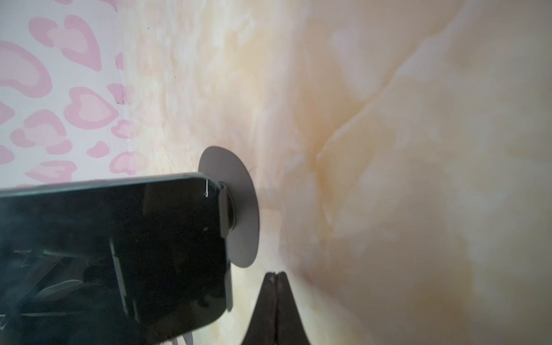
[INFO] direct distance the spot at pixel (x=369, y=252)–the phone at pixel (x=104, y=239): 9.8 cm.
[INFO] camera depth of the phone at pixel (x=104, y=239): 7.3 cm.
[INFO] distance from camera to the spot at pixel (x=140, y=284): 7.9 cm.
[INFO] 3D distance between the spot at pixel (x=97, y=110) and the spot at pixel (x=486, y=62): 50.9 cm.
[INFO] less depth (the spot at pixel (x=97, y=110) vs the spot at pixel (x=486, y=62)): The spot at pixel (x=486, y=62).
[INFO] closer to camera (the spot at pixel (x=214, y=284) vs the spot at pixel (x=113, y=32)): The spot at pixel (x=214, y=284).
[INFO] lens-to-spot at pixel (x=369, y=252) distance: 6.9 cm.
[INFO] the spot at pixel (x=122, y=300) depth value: 7.7 cm.
